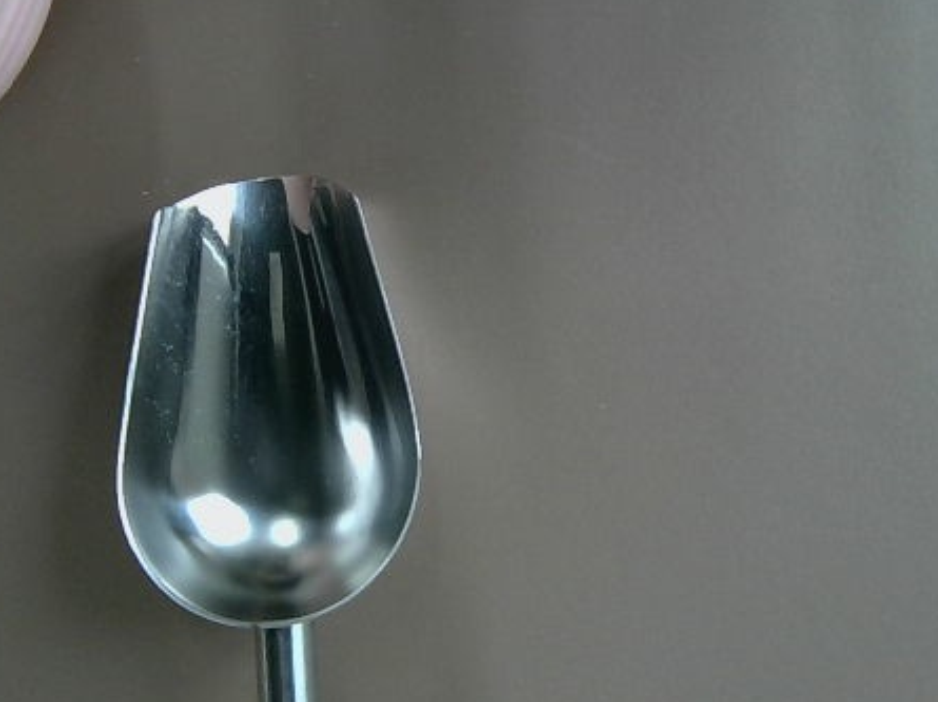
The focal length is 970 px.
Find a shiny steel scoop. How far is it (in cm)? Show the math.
Location: (270, 471)
Edge pixels: (119, 499), (409, 521)
Size in the image = √((409 − 119)² + (521 − 499)²) = 291 px
Physical size ≈ 9.4 cm
Depth = focal length × physical size ÷ size in the image = 970 × 9.4 ÷ 291 = 31.3 cm
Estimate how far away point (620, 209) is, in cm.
33.2
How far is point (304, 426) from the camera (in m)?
0.326
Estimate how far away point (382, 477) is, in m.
0.320
